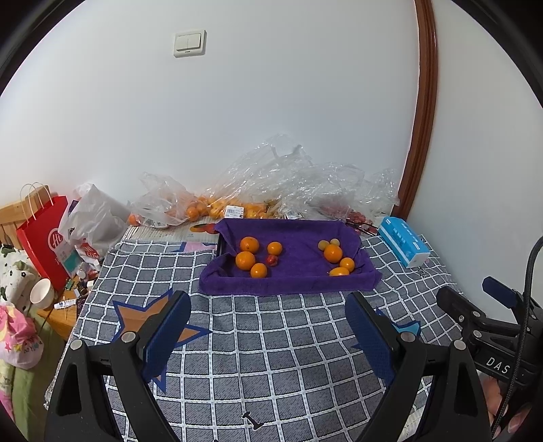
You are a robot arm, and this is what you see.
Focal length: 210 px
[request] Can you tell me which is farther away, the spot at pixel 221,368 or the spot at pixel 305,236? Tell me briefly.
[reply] the spot at pixel 305,236
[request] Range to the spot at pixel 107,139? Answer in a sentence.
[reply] It's 46.2 cm away.
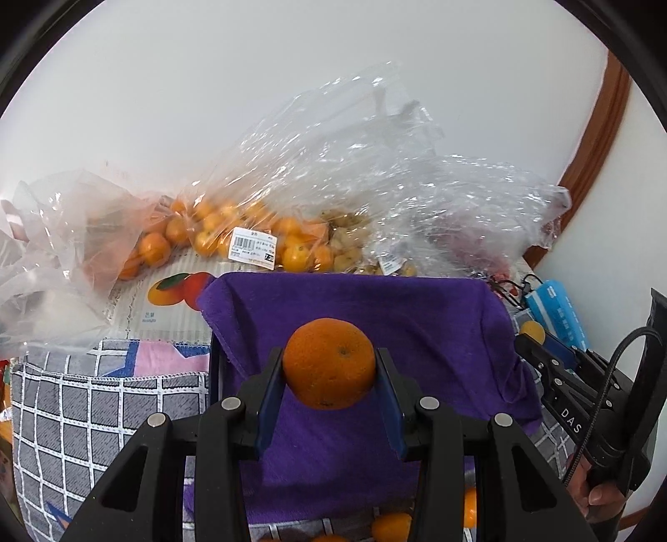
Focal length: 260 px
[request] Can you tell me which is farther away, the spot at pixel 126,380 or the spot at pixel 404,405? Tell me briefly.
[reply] the spot at pixel 126,380
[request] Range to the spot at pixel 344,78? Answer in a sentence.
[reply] It's 16.4 cm away.
